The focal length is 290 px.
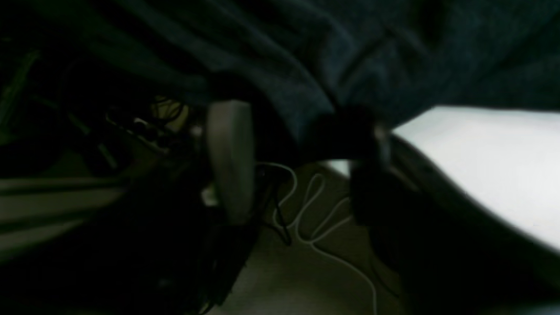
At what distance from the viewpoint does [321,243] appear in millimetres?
854

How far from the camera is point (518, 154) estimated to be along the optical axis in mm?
109

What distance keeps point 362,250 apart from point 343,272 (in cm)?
8.6

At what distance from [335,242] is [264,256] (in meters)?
0.213

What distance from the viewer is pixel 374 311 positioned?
834 mm

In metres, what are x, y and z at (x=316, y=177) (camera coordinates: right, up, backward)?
(0.112, -0.059, -0.860)

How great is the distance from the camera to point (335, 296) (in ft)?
2.775

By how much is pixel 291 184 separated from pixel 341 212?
17.0 cm

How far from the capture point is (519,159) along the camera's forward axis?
0.109 m

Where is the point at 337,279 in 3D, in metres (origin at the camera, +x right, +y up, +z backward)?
(0.170, -0.356, -0.846)

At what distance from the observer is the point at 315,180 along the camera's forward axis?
2.822 ft

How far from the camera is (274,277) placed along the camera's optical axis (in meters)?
0.864

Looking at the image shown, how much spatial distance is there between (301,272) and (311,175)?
285 mm

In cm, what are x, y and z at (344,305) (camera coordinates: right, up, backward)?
(19.0, -43.3, -84.3)

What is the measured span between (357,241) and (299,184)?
9.42 inches

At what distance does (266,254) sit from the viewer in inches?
34.16

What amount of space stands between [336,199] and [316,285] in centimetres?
25.6

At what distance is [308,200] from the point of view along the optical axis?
2.822 ft
